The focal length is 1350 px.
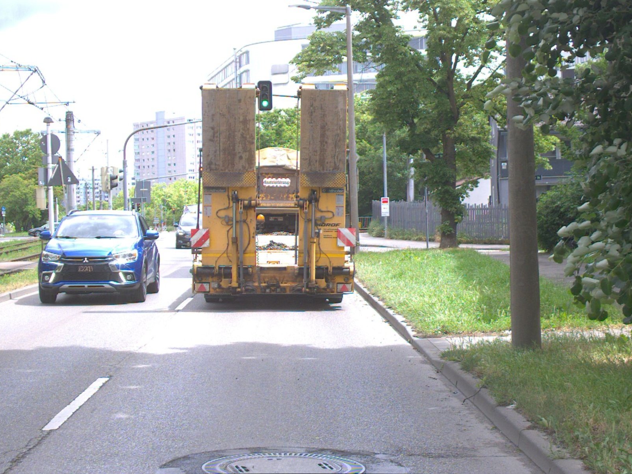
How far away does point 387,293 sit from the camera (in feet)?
75.6

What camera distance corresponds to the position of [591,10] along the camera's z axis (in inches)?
383

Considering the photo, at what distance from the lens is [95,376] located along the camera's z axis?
1274 centimetres

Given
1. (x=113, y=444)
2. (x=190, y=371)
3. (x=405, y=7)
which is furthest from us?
(x=405, y=7)

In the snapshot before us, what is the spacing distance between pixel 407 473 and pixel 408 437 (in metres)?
1.39

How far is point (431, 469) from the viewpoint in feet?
26.3

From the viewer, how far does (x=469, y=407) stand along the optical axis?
34.6ft

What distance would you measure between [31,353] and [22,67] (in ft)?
124

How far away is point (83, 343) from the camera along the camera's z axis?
15842mm

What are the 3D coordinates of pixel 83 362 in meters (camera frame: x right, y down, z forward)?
(-2.39, 1.28, 13.86)

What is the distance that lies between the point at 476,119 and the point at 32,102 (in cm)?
1762

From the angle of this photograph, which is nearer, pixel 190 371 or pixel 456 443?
pixel 456 443

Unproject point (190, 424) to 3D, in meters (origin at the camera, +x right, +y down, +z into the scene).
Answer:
(-0.91, 1.35, 9.78)

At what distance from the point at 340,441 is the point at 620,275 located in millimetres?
2252

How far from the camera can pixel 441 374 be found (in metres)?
12.9

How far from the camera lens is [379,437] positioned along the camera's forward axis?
362 inches

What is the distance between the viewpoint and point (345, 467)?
26.6 ft

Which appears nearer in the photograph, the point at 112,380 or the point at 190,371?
the point at 112,380

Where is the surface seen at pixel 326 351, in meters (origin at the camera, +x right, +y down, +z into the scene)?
(0.12, 1.26, 15.09)

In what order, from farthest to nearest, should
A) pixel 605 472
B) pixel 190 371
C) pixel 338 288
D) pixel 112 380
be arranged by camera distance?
pixel 338 288 → pixel 190 371 → pixel 112 380 → pixel 605 472

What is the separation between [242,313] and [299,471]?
1268cm

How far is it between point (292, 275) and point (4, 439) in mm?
11814

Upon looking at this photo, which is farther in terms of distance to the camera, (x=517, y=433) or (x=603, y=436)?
(x=517, y=433)
